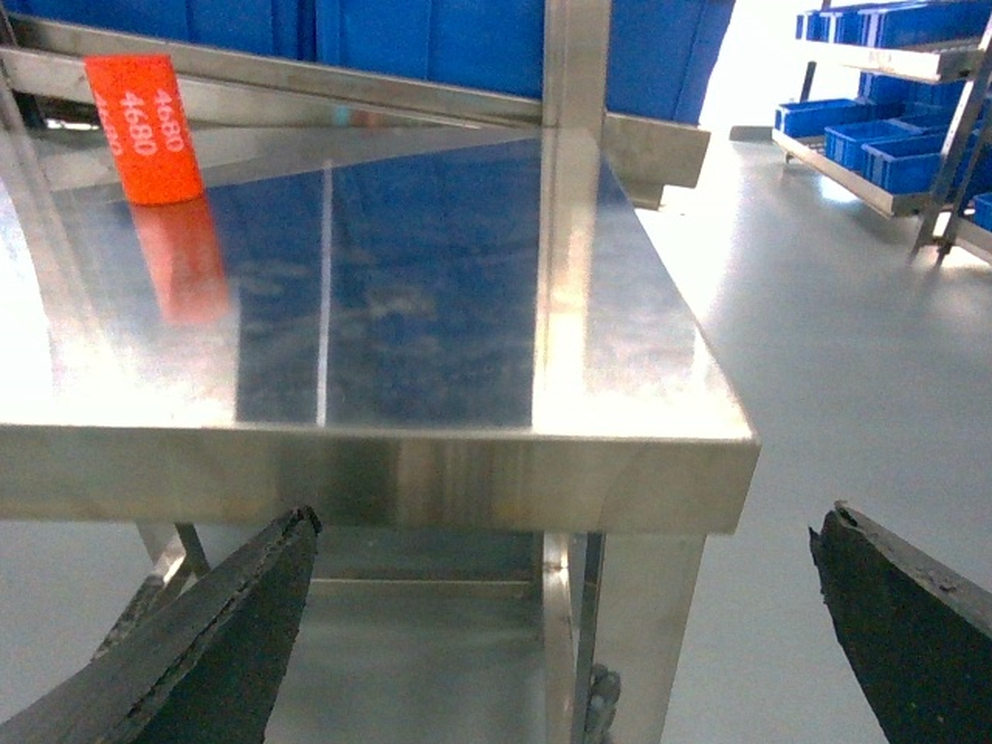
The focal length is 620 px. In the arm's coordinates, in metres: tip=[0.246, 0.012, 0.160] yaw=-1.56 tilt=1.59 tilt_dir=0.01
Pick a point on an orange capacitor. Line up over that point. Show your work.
Orange capacitor: at (135, 89)
Going straight down, the gripper lands at: (548, 675)
Gap right in the picture: about -0.230 m
Gap up in the picture: about 0.322 m
Picture right, in the arm's axes = (cos(yaw), sin(yaw)) = (cos(-1.56), sin(-1.56)) = (0.011, -1.000)
Picture up, in the arm's axes = (-sin(yaw), cos(yaw)) = (1.000, 0.011)
Move = gap right * picture right + gap up * picture up = -0.230 * (0.011, -1.000) + 0.322 * (1.000, 0.011) = (0.319, 0.234) m
Target = tip + move = (0.246, 0.012) + (0.319, 0.234) = (0.565, 0.246) m
Length of the move = sqrt(0.319^2 + 0.234^2) = 0.396 m
Lined up before moving (within 0.02 m)? 0.396 >= 0.02, so no
